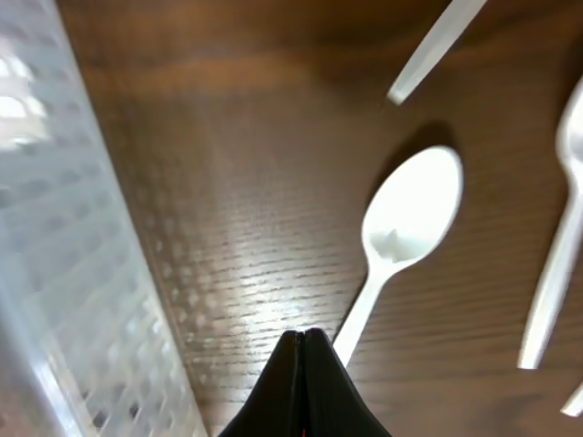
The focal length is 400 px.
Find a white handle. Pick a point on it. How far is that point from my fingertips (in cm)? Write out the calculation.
Where the fingertips would meet: at (295, 361), depth ≈ 9.5 cm
White handle: at (555, 278), depth ≈ 19.8 cm
Ahead = object depth - fingertip depth = 19.8 - 9.5 = 10.3 cm
Right of the fingertips ≈ 13.1 cm
Down from the fingertips ≈ -0.4 cm
Total distance = √(ahead² + right² + down²) = √(10.3² + 13.1² + (-0.4)²) = 16.7 cm
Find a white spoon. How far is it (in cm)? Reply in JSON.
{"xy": [412, 210], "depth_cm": 18.6}
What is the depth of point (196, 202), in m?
0.194
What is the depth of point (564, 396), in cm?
21.6
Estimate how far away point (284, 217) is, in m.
0.195
